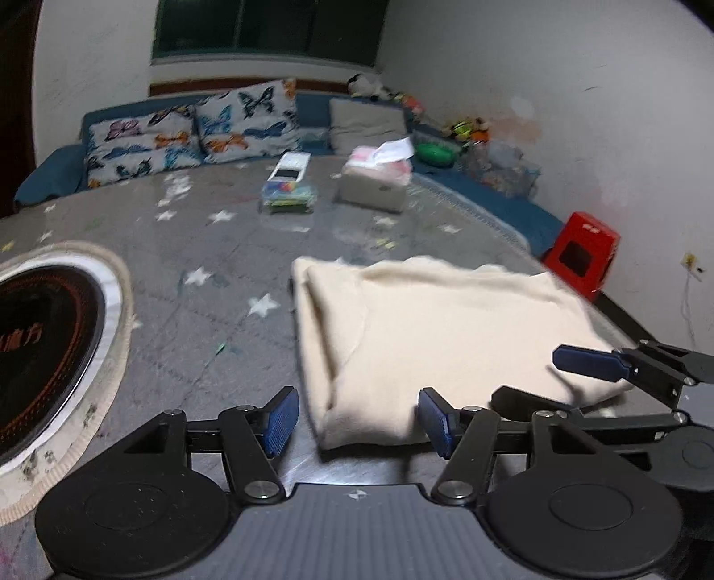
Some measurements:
**Kindly provide the distance between pixel (588, 89) and pixel (398, 322). Report lengths in m. No need to be exact.**
The real-world distance between pixel (588, 89) and pixel (398, 322) is approximately 2.1m.

**checking depth order, pixel (594, 210) or pixel (89, 192) nearer the camera?**
Checking pixel (594, 210) against pixel (89, 192), the one with less depth is pixel (89, 192).

**Quick sanity check: pixel (574, 105) more than 0.9m out from the camera? (yes/no)**
Yes

